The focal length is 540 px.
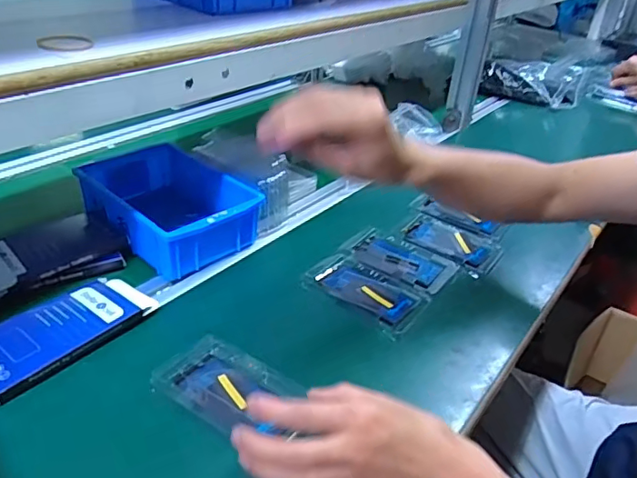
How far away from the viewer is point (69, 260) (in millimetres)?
555

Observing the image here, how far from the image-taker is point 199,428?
16.30 inches

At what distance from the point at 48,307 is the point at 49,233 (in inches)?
4.70

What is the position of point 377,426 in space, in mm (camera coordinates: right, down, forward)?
(39, 125, 358)

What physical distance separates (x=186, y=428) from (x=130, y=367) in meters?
0.081

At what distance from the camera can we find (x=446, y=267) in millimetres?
622

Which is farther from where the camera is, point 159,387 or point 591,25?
point 591,25

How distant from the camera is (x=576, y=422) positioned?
0.736 m

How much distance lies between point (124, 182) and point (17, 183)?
6.56 inches

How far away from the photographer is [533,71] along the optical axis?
3.926 feet

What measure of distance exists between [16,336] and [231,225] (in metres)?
0.226

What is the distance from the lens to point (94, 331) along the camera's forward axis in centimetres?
47.6

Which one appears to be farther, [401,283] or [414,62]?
[414,62]

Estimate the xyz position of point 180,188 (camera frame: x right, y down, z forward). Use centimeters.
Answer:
(-17.2, -6.3, 67.1)

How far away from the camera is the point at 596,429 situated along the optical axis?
71.5 cm

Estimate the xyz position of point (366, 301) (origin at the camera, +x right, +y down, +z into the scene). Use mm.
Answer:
(50, 65, 559)

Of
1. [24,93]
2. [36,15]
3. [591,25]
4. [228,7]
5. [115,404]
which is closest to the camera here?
[24,93]

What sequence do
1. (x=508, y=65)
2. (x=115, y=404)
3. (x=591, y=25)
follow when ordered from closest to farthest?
(x=115, y=404), (x=508, y=65), (x=591, y=25)

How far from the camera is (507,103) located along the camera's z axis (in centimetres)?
119.9

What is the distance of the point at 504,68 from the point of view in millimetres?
1183

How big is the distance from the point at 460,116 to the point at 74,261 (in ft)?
2.383

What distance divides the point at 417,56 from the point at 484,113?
200mm
